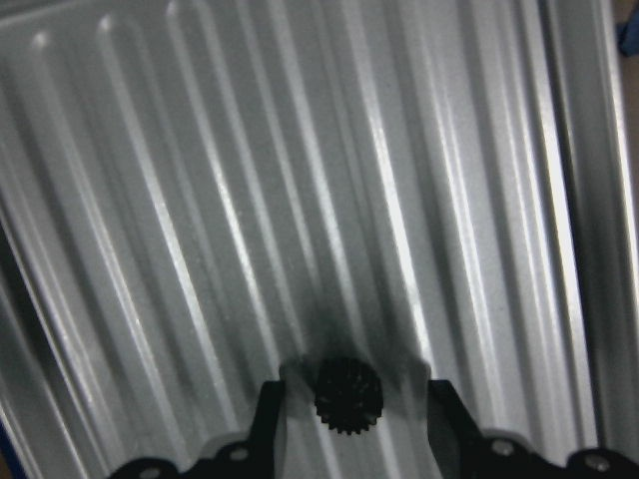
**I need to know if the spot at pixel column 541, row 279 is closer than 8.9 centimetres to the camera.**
no

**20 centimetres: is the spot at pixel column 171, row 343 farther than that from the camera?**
no

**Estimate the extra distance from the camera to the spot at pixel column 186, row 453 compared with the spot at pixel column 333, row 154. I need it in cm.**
2.1 centimetres

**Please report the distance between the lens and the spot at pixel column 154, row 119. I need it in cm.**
13.5 centimetres

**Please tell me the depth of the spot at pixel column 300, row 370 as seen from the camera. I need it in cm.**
15.4 centimetres

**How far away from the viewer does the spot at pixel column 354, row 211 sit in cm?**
14.2 centimetres

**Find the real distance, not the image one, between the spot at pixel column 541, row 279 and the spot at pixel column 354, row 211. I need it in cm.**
6.4 centimetres

